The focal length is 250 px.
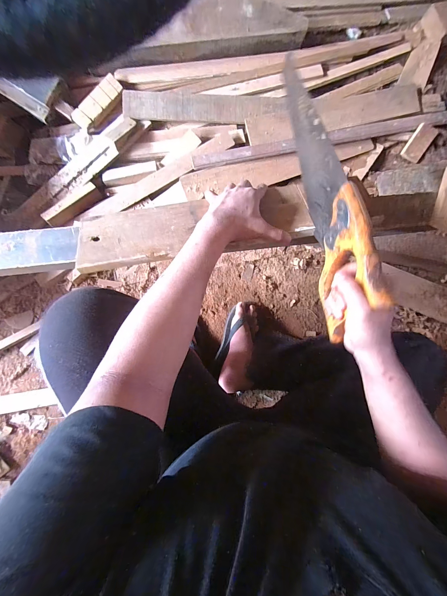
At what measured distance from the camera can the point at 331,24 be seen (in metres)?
0.836

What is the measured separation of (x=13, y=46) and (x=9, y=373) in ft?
2.998

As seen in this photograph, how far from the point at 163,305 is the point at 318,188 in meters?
0.308

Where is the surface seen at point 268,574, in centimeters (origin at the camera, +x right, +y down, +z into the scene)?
(2.8, 17.4, 15.8)

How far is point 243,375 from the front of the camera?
629 millimetres

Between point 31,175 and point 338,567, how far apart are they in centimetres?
105.5

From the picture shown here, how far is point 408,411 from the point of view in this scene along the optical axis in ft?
0.978

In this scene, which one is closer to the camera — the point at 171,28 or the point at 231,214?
the point at 231,214

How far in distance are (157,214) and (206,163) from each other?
1.326 ft

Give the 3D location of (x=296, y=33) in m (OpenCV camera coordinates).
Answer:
(0.219, -0.796, 0.754)

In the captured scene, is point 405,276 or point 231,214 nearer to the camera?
point 231,214

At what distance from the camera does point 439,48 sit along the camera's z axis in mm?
805

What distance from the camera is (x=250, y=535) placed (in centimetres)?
17.7

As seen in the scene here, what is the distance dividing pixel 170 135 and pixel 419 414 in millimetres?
900

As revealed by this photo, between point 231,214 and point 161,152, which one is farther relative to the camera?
point 161,152

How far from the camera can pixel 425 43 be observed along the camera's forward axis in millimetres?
811

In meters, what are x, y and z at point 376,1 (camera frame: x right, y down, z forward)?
(0.517, -1.002, 0.847)

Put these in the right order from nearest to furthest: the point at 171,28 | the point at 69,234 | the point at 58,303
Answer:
the point at 58,303, the point at 69,234, the point at 171,28

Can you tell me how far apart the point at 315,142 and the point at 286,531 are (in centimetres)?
48.4

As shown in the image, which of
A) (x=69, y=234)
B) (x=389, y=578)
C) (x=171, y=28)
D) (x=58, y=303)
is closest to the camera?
(x=389, y=578)

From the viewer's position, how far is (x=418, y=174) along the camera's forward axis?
2.446 ft

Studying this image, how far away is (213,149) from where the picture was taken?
2.499ft

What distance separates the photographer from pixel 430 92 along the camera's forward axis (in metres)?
0.823
